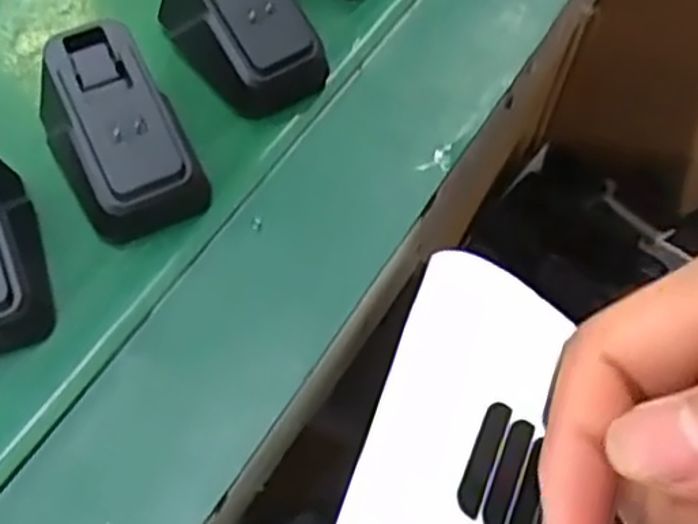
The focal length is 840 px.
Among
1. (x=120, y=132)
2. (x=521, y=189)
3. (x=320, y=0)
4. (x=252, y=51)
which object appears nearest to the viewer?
(x=120, y=132)

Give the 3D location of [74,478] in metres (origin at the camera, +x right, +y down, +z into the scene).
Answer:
(-0.075, 0.059, 0.230)

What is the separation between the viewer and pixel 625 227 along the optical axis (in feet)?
3.02

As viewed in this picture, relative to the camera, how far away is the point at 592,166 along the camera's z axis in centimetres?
99.4

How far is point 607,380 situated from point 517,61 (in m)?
0.19

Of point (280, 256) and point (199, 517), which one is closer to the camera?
point (199, 517)

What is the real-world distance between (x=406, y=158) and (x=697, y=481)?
17.3 cm

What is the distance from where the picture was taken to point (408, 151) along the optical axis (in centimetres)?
30.3

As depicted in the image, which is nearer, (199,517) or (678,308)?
(678,308)

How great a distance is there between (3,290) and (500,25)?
0.22 m

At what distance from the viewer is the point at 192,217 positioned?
0.948 feet

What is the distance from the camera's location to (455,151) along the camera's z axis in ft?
1.00

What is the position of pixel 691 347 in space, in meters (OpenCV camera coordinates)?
(0.068, 0.017, 0.174)

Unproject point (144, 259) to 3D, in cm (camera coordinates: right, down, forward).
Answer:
(-6.9, -0.1, 28.2)

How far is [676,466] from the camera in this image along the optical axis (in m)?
0.15

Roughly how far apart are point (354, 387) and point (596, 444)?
137 mm

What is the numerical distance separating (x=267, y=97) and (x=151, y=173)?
0.06m

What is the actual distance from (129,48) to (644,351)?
7.55 inches

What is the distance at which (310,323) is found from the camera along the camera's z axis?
273mm

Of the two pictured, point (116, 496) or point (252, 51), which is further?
point (252, 51)

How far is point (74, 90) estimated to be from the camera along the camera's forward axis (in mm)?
270

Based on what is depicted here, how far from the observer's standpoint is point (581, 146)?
0.94 metres

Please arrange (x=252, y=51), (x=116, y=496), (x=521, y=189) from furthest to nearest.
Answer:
1. (x=521, y=189)
2. (x=252, y=51)
3. (x=116, y=496)
